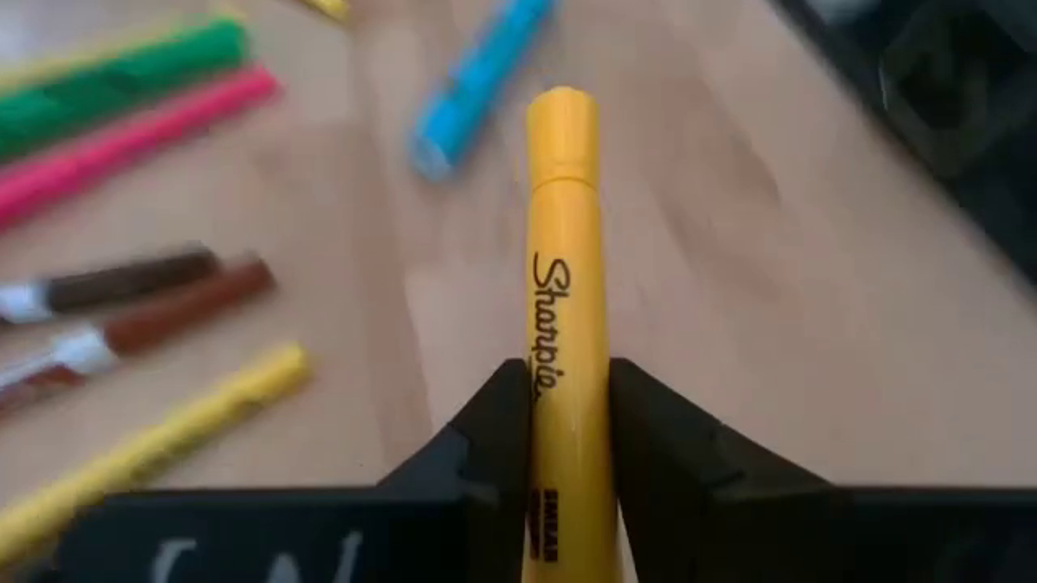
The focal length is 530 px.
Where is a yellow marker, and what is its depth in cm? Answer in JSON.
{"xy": [38, 517], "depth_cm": 12.5}
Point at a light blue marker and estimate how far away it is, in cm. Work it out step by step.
Position in the image: (462, 102)
Endpoints: (457, 68), (498, 93)
Size in the image = √((498 − 457)² + (93 − 68)²) = 48 px
Real size ≈ 1.8 cm
Distance = focal length × real size / size in the image = 530 × 1.8 / 48 = 19.9 cm
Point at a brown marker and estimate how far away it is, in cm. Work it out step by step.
Position in the image: (85, 355)
Endpoints: (121, 314), (139, 352)
Size in the image = √((139 − 121)² + (352 − 314)²) = 42 px
Real size ≈ 1.2 cm
Distance = focal length × real size / size in the image = 530 × 1.2 / 42 = 15.1 cm
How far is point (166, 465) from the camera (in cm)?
13.7
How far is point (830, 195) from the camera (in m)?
0.19
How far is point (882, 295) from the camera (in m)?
0.17
